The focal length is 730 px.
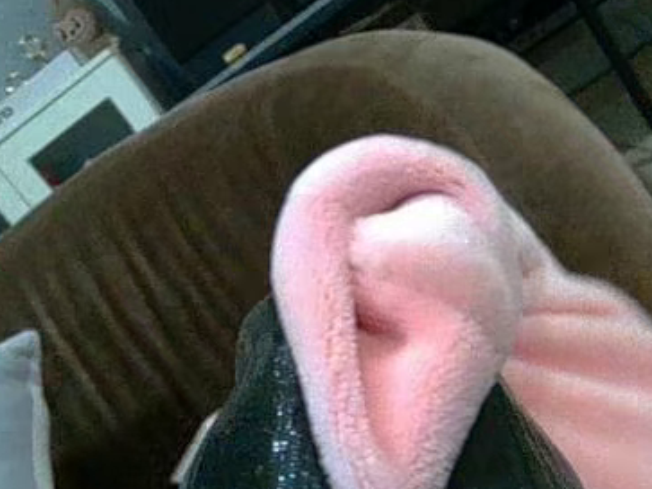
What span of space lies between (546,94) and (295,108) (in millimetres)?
250

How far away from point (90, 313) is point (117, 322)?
3.3 cm

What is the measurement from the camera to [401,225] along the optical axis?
0.069 m

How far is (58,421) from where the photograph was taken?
74.5cm

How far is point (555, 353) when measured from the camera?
121 millimetres

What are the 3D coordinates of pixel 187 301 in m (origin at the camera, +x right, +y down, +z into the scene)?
(-0.141, 0.058, 0.733)

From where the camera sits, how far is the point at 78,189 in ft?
2.673

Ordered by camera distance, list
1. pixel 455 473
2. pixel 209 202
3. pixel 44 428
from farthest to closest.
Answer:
pixel 209 202 > pixel 44 428 > pixel 455 473

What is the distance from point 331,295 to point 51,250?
2.577 ft

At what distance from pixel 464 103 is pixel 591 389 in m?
0.420

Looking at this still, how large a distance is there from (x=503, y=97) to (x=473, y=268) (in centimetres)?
46.0

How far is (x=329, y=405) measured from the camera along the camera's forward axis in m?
0.062

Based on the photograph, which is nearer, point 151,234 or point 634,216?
point 634,216

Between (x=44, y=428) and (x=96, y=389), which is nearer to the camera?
(x=44, y=428)

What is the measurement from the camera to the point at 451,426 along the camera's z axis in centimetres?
6.2

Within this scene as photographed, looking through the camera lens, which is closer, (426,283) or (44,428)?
(426,283)

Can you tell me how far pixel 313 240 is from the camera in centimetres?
7.0

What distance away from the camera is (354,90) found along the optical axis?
60.6 cm

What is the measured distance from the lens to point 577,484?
0.065 metres

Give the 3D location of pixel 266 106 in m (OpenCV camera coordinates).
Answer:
(-0.059, -0.133, 0.710)

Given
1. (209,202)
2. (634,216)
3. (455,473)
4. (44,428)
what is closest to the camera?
(455,473)

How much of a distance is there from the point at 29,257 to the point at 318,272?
80.1 centimetres

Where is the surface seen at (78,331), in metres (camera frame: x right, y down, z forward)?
(-0.263, 0.093, 0.760)
